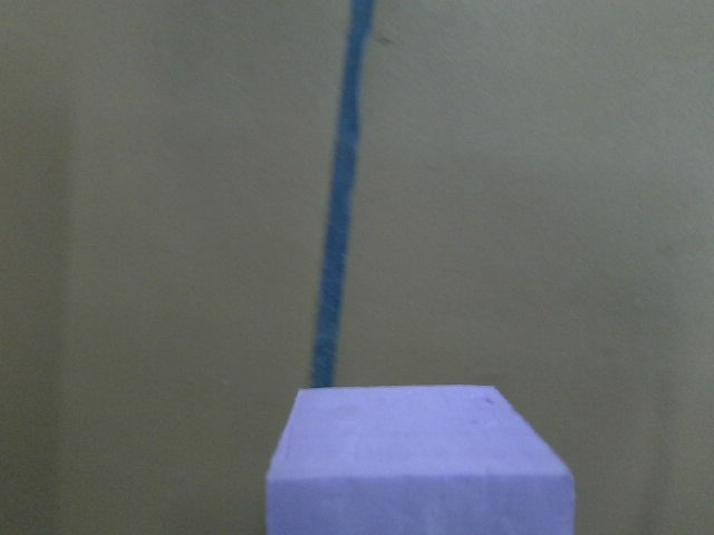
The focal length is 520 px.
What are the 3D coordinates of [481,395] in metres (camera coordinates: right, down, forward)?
(0.025, 0.026, 0.103)

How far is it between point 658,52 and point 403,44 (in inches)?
4.10

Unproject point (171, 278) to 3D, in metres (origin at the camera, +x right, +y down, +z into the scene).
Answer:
(-0.078, 0.005, 0.216)

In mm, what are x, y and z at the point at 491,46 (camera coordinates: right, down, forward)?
(54, -90, 211)

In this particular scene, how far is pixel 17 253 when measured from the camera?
21.8cm

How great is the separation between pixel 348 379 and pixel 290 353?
2.6 centimetres

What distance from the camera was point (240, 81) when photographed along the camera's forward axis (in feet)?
0.702

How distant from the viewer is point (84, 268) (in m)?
0.217

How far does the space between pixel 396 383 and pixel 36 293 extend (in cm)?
15.6

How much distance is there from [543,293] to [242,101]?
147mm

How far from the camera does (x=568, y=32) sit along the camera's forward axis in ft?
0.690

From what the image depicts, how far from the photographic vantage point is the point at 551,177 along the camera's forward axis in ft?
0.692

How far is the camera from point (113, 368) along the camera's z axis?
0.217 m

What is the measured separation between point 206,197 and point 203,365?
2.75 inches

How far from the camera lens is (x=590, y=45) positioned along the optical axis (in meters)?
0.210

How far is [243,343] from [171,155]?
8.4 cm

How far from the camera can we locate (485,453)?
78mm

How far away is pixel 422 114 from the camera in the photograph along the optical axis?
0.696ft
